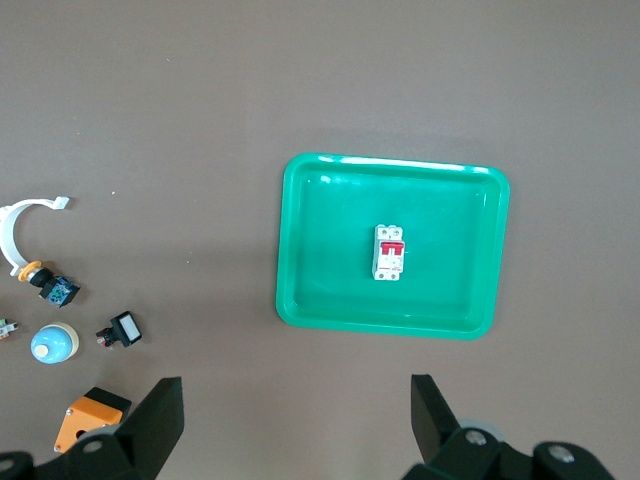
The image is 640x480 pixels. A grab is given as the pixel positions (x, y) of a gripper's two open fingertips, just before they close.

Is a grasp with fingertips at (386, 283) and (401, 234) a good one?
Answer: Yes

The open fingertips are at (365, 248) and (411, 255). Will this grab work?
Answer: Yes

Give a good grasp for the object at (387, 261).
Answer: [[368, 258], [406, 258]]

